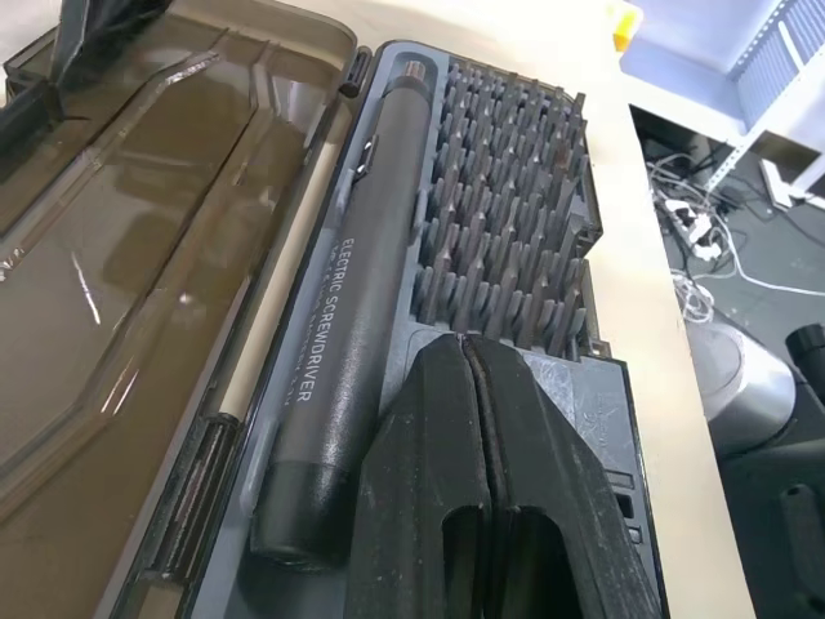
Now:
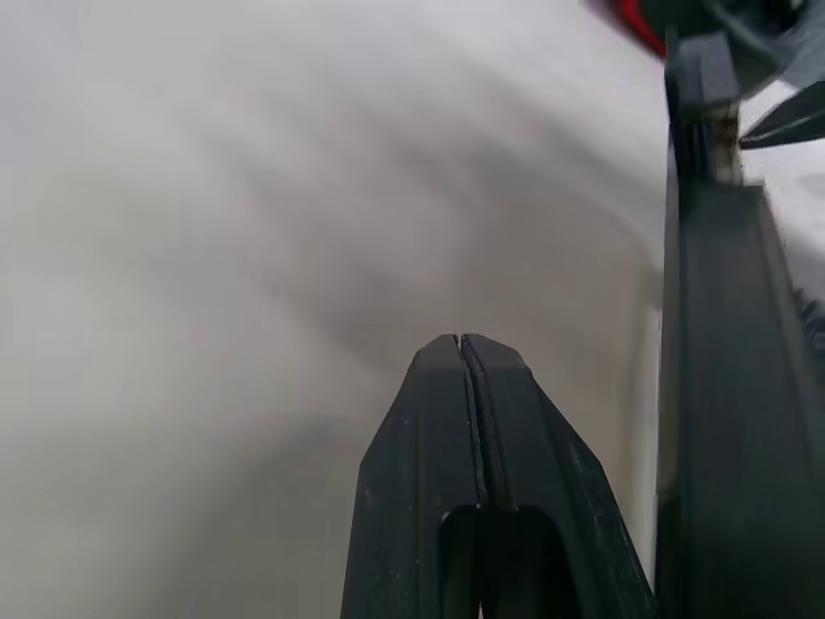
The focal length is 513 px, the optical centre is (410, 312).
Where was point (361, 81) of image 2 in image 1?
out of view
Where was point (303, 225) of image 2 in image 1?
out of view
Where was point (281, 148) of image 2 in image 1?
out of view
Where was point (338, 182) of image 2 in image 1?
out of view
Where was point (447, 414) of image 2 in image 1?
on the gripper
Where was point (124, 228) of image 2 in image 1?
out of view
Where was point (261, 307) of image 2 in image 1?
out of view
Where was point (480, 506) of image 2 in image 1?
on the gripper
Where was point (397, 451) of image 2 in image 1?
on the gripper
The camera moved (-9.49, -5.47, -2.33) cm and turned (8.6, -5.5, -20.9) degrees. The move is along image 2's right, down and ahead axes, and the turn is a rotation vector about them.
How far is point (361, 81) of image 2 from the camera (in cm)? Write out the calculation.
Match in image 1: out of view, so can't triangulate
Depth by eye: about 20.0 cm
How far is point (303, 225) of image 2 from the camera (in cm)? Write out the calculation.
Match in image 1: out of view, so can't triangulate
Depth by eye: about 14.3 cm
